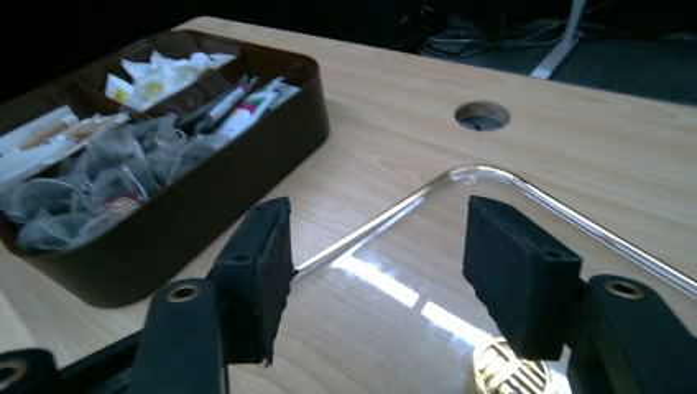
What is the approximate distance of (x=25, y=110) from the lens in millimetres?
338

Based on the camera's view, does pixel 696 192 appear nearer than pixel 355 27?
Yes

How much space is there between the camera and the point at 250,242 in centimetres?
7.7

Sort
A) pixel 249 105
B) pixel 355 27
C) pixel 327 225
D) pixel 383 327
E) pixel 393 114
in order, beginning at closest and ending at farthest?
1. pixel 383 327
2. pixel 327 225
3. pixel 249 105
4. pixel 393 114
5. pixel 355 27

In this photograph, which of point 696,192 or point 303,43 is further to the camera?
point 303,43

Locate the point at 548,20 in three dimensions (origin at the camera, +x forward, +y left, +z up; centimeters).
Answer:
(181.2, -103.0, 91.2)

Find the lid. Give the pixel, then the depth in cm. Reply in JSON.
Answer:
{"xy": [395, 279], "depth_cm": 22.9}

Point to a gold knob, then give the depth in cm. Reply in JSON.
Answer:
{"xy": [508, 373], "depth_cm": 15.6}

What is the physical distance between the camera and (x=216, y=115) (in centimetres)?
30.1

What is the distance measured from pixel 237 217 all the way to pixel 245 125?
75mm

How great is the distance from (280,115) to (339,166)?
6.8cm

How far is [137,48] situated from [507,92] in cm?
40.8

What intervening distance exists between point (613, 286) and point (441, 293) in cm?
16.0

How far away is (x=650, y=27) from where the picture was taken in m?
1.559

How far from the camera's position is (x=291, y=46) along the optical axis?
19.51 inches

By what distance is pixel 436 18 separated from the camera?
1918 millimetres

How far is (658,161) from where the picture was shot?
271mm

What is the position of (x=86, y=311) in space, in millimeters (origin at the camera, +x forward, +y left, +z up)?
(239, 176, -76)

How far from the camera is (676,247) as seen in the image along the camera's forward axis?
22.2 cm
